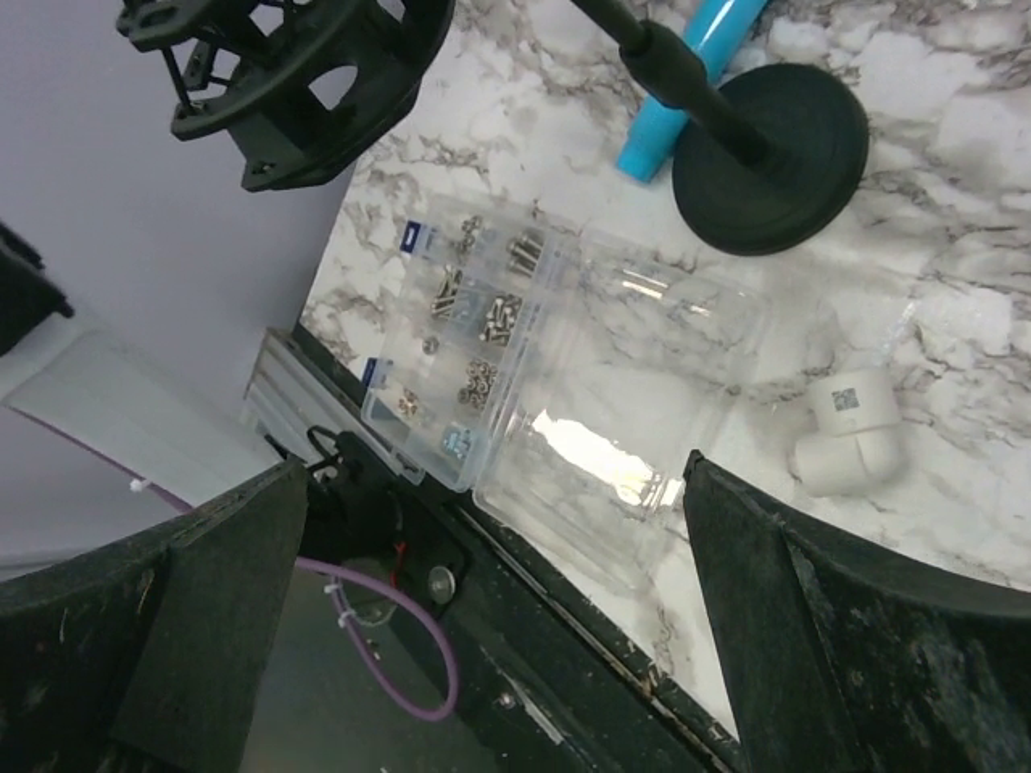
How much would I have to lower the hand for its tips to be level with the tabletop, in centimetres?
25.6
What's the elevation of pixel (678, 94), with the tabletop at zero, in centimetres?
11.8
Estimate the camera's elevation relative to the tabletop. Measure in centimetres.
36.8
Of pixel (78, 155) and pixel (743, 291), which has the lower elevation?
pixel (743, 291)
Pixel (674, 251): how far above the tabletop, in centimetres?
0.0
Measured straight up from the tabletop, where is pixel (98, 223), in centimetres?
18.9
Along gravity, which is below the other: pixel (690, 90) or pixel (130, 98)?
pixel (690, 90)
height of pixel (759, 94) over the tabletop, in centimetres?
1.5
